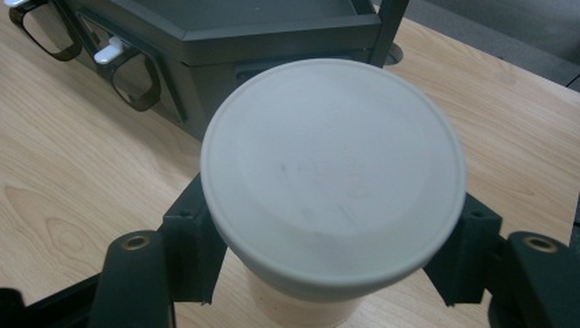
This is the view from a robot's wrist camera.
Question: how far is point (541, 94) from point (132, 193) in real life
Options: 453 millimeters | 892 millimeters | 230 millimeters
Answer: 453 millimeters

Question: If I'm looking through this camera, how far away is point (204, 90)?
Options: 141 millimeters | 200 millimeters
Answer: 200 millimeters

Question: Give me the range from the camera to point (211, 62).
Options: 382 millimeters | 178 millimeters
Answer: 178 millimeters

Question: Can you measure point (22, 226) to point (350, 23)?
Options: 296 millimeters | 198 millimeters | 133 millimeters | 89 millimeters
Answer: 296 millimeters

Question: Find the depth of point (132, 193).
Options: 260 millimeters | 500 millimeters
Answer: 260 millimeters

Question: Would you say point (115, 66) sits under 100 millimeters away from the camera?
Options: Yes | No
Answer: No

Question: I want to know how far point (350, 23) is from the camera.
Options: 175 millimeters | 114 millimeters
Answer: 175 millimeters

